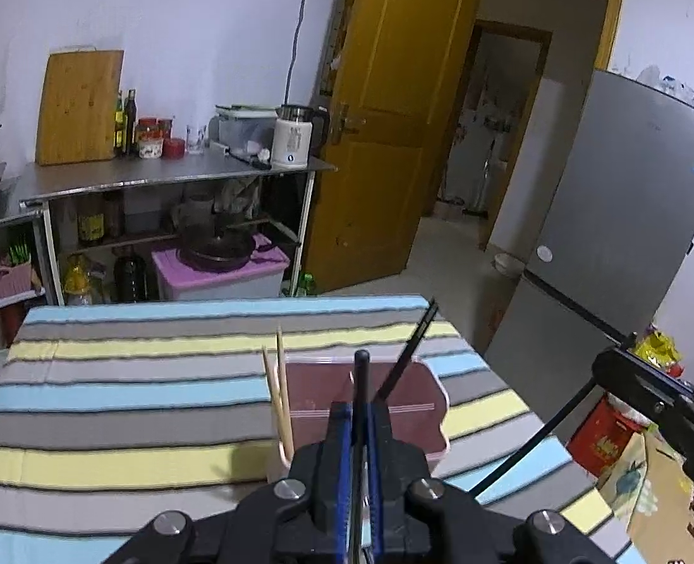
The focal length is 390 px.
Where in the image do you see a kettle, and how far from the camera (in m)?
(292, 137), 1.360 m

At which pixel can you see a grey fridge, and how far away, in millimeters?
(607, 232), 1012 millimeters

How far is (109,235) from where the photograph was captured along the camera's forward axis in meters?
1.346

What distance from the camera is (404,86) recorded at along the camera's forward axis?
66.55 inches

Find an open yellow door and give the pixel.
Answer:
(392,99)

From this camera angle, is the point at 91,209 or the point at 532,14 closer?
the point at 91,209

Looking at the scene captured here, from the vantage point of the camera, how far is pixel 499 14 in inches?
100.25

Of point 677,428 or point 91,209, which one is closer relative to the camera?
point 677,428

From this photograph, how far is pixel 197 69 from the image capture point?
137.2 centimetres

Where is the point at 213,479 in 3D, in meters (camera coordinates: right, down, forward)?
(-0.137, 0.198, 0.341)

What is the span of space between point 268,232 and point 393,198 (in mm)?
704

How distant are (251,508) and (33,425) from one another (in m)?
0.437

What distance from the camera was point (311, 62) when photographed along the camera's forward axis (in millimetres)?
1693

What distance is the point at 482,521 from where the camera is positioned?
64 millimetres

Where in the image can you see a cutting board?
(80, 108)

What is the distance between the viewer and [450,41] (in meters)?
1.702

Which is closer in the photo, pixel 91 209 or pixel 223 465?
pixel 223 465

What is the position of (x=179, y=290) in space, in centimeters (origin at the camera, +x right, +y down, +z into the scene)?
(-61.1, 2.3, 132.7)

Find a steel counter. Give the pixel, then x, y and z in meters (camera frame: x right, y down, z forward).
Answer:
[172,178], at (-0.552, -0.336, 1.119)

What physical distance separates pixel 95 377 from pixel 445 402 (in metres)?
0.418

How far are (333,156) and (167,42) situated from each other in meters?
0.893

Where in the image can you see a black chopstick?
(361, 377)

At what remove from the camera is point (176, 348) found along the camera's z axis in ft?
1.647
